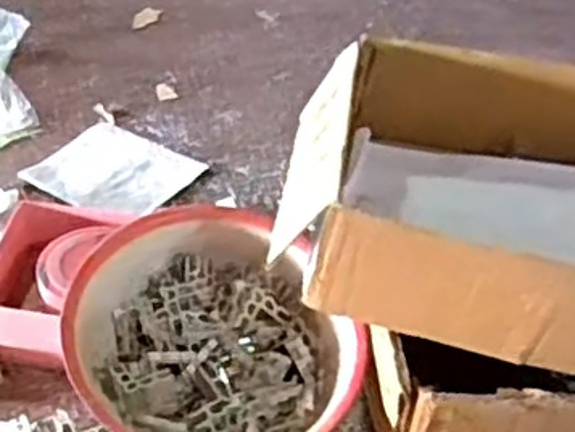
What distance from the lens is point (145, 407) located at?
935 millimetres

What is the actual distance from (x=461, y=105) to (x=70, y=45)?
93.1 cm

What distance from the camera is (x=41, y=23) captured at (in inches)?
70.61

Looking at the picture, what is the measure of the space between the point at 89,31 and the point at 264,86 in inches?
16.11

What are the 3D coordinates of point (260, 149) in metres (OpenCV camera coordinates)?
(-0.045, -0.103, 1.484)

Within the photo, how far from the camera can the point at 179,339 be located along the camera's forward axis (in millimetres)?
988

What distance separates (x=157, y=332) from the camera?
996 millimetres

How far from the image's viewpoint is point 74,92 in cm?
160.6

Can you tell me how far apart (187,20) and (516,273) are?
114.2 centimetres

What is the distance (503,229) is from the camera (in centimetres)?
100.4

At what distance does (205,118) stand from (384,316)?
2.421ft

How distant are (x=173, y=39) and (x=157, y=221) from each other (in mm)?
828

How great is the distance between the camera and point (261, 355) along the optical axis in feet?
3.28

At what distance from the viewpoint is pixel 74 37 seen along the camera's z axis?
5.818 feet

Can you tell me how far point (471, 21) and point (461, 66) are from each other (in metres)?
0.95

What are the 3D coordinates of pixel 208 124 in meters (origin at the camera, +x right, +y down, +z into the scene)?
(-0.128, -0.147, 1.539)

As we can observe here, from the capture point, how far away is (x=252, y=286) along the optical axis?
3.428ft

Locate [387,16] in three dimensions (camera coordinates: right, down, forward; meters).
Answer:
(0.181, -0.379, 1.904)
